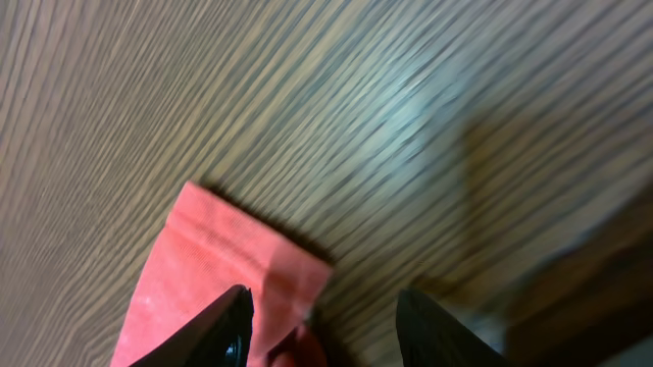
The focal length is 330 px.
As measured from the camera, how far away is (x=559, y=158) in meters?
0.09

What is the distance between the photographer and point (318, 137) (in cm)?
11.4

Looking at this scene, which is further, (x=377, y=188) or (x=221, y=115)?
(x=221, y=115)

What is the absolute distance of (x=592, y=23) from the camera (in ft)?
0.26

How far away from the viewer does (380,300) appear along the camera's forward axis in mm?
112

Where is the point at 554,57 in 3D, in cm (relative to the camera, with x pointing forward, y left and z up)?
(8.4, -5.9, 3.2)

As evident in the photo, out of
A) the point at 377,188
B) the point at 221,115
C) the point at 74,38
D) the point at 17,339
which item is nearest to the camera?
the point at 377,188

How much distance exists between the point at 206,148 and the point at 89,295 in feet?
0.40

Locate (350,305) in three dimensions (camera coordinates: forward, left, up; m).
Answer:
(0.116, -0.009, -0.043)

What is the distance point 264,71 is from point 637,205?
0.378ft

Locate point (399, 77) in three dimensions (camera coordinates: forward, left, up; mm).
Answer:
(101, -23, 32)

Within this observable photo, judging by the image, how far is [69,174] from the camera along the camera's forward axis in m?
0.18

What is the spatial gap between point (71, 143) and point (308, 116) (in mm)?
139

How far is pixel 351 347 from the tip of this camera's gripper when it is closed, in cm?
3.5

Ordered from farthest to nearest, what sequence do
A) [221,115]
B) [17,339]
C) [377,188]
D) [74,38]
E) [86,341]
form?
[17,339] → [86,341] → [74,38] → [221,115] → [377,188]

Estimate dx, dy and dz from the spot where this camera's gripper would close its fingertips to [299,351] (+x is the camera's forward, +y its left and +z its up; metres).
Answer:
(0.024, 0.009, -0.026)

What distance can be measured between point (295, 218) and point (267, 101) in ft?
0.14

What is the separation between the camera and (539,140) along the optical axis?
0.288ft

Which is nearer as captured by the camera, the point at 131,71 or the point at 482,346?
the point at 482,346

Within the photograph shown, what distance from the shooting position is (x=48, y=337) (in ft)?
0.68

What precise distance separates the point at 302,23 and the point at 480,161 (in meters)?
0.07

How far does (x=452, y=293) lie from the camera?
3.99 inches

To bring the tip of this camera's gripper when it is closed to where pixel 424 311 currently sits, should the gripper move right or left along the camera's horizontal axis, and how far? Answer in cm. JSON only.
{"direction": "right", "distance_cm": 2.3}

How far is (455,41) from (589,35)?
0.102 feet

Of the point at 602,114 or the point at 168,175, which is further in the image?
the point at 168,175

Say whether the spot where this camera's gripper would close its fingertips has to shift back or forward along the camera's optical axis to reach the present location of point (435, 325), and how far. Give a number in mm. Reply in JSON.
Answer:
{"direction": "back", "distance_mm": 27}

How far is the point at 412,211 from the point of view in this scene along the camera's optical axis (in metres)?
0.10
